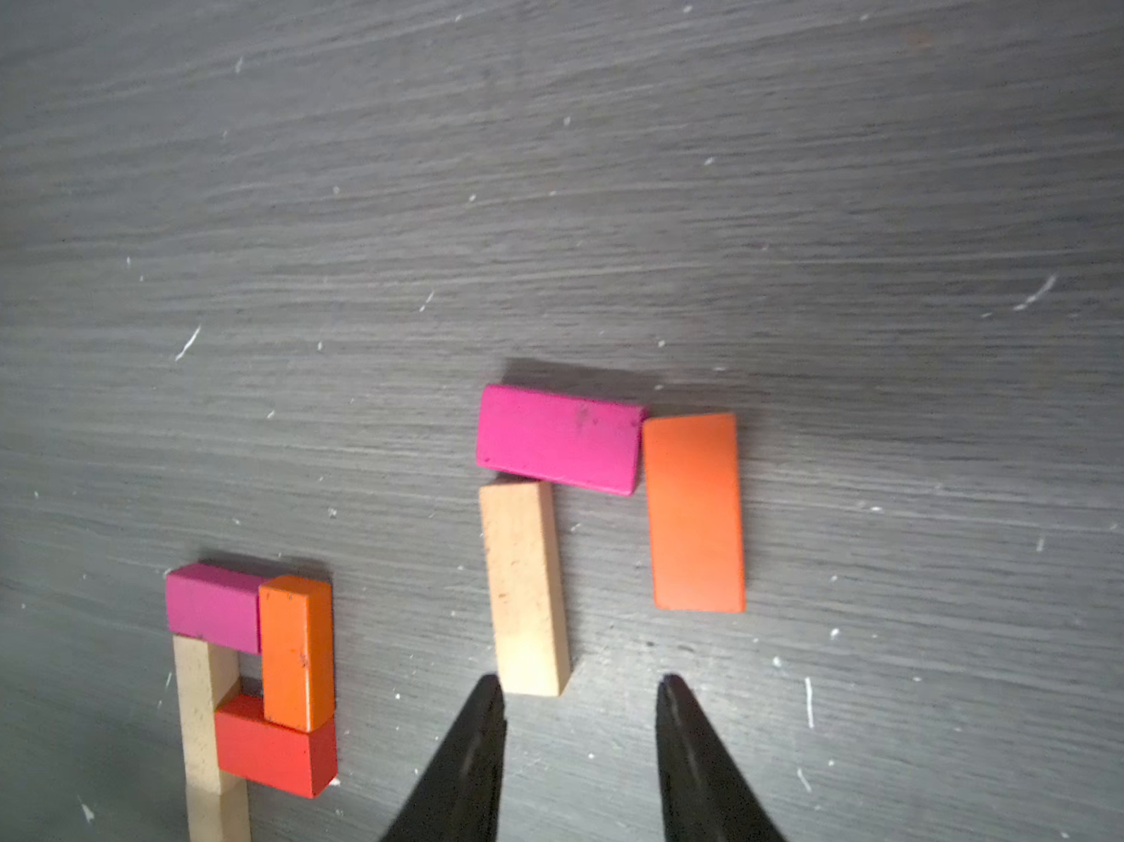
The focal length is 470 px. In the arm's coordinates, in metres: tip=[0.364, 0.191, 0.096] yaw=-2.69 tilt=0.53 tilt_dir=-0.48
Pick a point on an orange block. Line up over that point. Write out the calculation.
Orange block: at (691, 462)
Where the gripper would land: (658, 580)
Offset right in the picture ≈ 0.010 m
Offset up in the picture ≈ 0.037 m
Picture right, in the arm's axes = (cos(yaw), sin(yaw)) = (cos(-2.69), sin(-2.69)) = (-0.900, -0.436)
Picture up, in the arm's axes = (-sin(yaw), cos(yaw)) = (0.436, -0.900)
Move = offset right * picture right + offset up * picture up = 0.010 * (-0.900, -0.436) + 0.037 * (0.436, -0.900) = (0.007, -0.038) m
New position = tip + move = (0.364, 0.191) + (0.007, -0.038) = (0.371, 0.153) m
Distance to move = sqrt(0.007^2 + (-0.038)^2) = 0.039 m
Lined up already (within 0.02 m)? 0.039 >= 0.02, so no
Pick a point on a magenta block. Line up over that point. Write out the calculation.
Magenta block: at (545, 435)
Where the gripper would land: (658, 580)
Offset right in the picture ≈ -0.041 m
Offset up in the picture ≈ 0.044 m
Picture right, in the arm's axes = (cos(yaw), sin(yaw)) = (cos(-2.69), sin(-2.69)) = (-0.900, -0.436)
Picture up, in the arm's axes = (-sin(yaw), cos(yaw)) = (0.436, -0.900)
Move = offset right * picture right + offset up * picture up = -0.041 * (-0.900, -0.436) + 0.044 * (0.436, -0.900) = (0.056, -0.022) m
New position = tip + move = (0.364, 0.191) + (0.056, -0.022) = (0.420, 0.169) m
Distance to move = sqrt(0.056^2 + (-0.022)^2) = 0.060 m
Lined up already (within 0.02 m)? 0.060 >= 0.02, so no
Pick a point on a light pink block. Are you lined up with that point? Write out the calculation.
Light pink block: at (211, 594)
Where the gripper would land: (658, 580)
Offset right in the picture ≈ -0.209 m
Offset up in the picture ≈ -0.031 m
Picture right, in the arm's axes = (cos(yaw), sin(yaw)) = (cos(-2.69), sin(-2.69)) = (-0.900, -0.436)
Picture up, in the arm's axes = (-sin(yaw), cos(yaw)) = (0.436, -0.900)
Move = offset right * picture right + offset up * picture up = -0.209 * (-0.900, -0.436) + (-0.031) * (0.436, -0.900) = (0.175, 0.119) m
New position = tip + move = (0.364, 0.191) + (0.175, 0.119) = (0.539, 0.310) m
Distance to move = sqrt(0.175^2 + 0.119^2) = 0.212 m
Lined up (within 0.02 m)? 0.212 >= 0.02, so no
